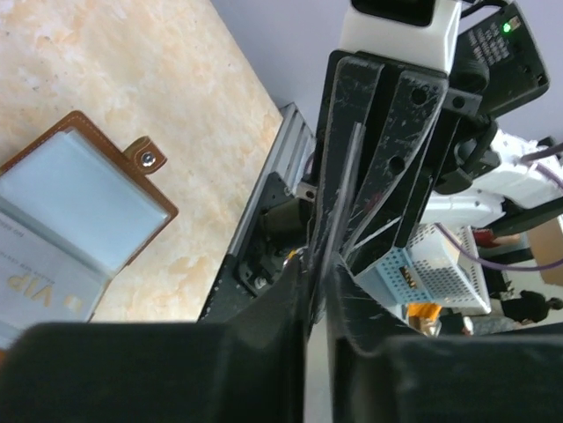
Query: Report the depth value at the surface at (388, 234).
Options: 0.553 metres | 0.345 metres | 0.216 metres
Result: 0.216 metres
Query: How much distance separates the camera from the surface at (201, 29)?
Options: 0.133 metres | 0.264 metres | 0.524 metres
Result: 0.524 metres
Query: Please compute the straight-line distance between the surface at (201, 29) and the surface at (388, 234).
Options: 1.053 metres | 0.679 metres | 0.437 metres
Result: 0.437 metres
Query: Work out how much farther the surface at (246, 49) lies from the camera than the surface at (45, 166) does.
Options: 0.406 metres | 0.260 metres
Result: 0.406 metres
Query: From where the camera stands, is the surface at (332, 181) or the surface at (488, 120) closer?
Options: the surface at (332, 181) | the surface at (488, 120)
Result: the surface at (332, 181)
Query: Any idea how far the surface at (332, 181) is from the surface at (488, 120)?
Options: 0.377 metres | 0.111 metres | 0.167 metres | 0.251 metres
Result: 0.167 metres
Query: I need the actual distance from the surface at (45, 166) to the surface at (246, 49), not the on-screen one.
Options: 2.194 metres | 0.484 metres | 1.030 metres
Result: 0.484 metres
